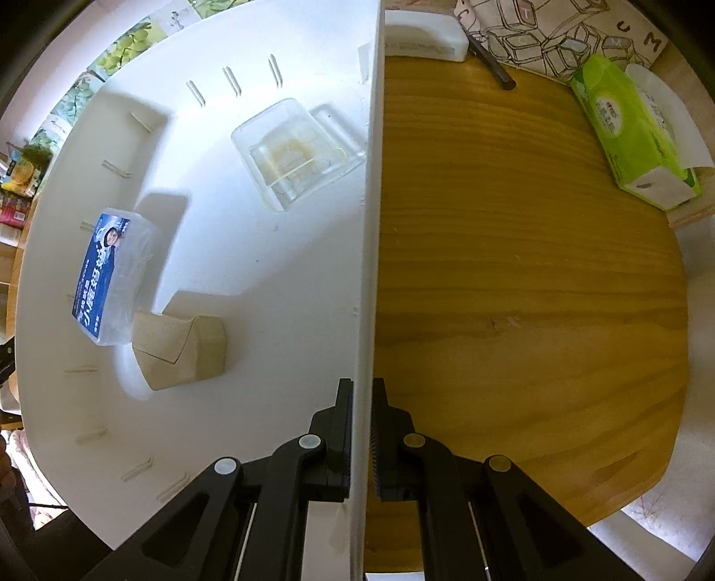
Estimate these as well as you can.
Question: Quick check: how far is the surface at [432, 470] from the surface at [234, 263]? Report lengths in inches. Leave out the unit.
Answer: 5.3

Question: How far off is the surface at [188, 260] from whoever took this picture? Report lengths in inches. Leave out the unit.
Answer: 5.7

Question: What's the distance from my viewpoint to the surface at [248, 365]? Report lengths in inches. Leave out the unit.
Answer: 5.1

Question: What's the camera's distance to the surface at [432, 470]? Report lengths in inches. Leave out the unit.
Answer: 2.4

Question: Could you estimate how far the surface at [242, 256] is from the camera? Report lengths in inches. Leave out the unit.
Answer: 5.4

Question: Give the depth of the surface at [229, 267] relative to the camera. Report lengths in inches. Leave out the unit.
Answer: 5.4

Question: How far is the surface at [234, 263] from me, looking through this camera? Report lengths in inches. Leave out the unit.
Answer: 5.4

Question: How far back from the lens is the surface at [279, 370]? Report lengths in inches. Leave out the unit.
Answer: 5.0

